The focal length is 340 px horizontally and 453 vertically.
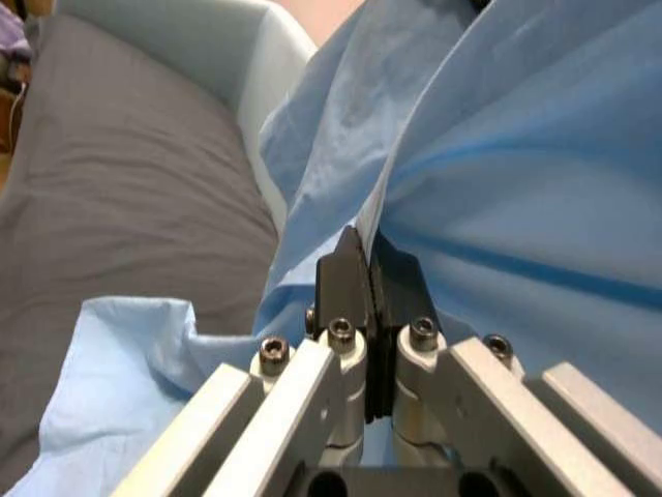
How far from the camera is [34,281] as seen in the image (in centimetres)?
52.8

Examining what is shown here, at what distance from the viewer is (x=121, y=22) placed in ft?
3.735

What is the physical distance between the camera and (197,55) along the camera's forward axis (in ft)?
4.165

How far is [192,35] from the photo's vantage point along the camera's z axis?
1.237 metres

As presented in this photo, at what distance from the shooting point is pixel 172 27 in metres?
1.200

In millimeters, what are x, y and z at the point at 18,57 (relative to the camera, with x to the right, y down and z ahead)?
(-1057, -491, 1146)

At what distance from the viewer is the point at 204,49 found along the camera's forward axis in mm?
1271

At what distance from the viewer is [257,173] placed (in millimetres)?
1097

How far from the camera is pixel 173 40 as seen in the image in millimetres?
1217

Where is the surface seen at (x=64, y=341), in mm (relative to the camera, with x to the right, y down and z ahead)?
(-377, 99, 479)

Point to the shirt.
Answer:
[497, 186]
